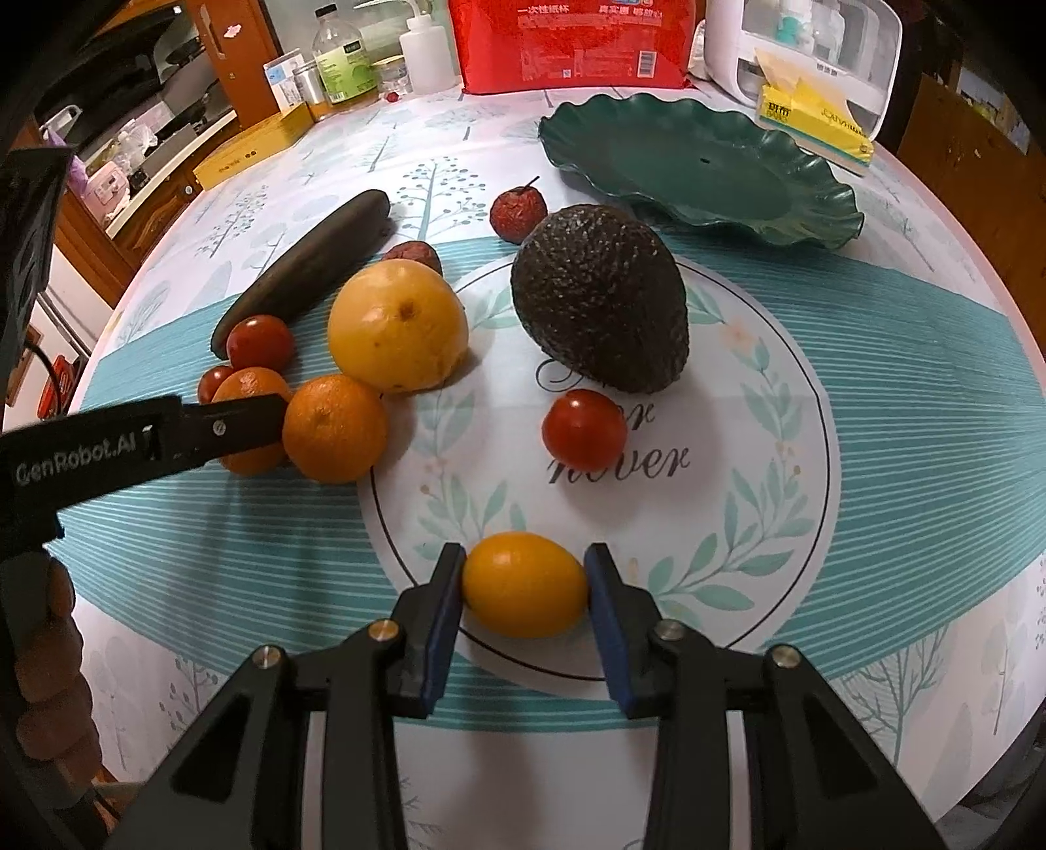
Perspective aside, which is smaller, the cherry tomato at <582, 429> or the dark avocado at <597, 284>?
the cherry tomato
If the robot picked up the cherry tomato at <582, 429>, which way would it have to carry it in the image to reach the dark avocado, down or up?
up
Within the camera frame, is the green leaf-shaped plate at <703, 163> situated up or down from the cherry tomato at <582, 429>?
up
Looking at the green leaf-shaped plate at <703, 163>, would the dark avocado have to come closer to the camera or go farther from it to end up there?
farther
